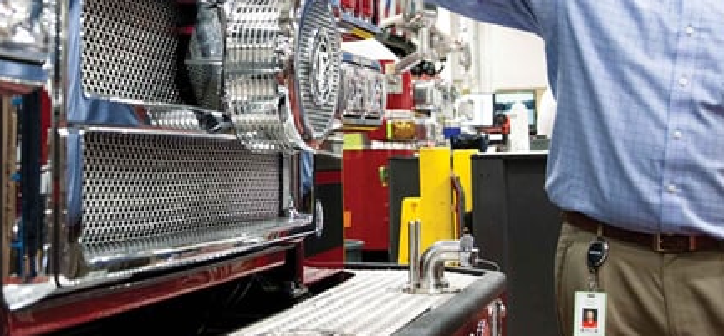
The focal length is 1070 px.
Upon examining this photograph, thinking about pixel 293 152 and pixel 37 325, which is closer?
pixel 37 325

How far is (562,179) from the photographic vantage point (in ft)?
7.57

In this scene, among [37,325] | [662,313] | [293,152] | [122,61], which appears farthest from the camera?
[662,313]

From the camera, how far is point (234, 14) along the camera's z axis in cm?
147

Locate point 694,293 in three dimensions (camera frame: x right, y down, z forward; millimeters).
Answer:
(643, 243, 2169)

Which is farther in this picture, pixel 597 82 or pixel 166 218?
pixel 597 82

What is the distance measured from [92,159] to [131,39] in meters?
0.21

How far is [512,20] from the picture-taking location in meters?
2.42

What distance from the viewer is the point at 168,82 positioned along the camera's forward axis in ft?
4.89

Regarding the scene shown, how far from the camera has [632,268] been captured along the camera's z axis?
221 cm

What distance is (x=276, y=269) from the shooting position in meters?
1.94

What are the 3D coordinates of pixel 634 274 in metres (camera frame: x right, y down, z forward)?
(0.54, 0.21, 2.21)

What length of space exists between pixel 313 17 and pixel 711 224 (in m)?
1.03

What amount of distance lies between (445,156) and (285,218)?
264 cm

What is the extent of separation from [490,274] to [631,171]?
1.15ft

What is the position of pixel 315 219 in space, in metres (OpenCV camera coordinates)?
(-0.09, 0.10, 2.06)

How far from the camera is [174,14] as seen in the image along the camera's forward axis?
1514 millimetres

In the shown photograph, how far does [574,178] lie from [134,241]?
1181 mm

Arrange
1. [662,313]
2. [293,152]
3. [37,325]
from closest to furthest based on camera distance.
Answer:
[37,325], [293,152], [662,313]

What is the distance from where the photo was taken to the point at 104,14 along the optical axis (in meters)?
1.32

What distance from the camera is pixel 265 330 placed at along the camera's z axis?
1567 mm

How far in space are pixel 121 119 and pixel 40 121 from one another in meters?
0.17
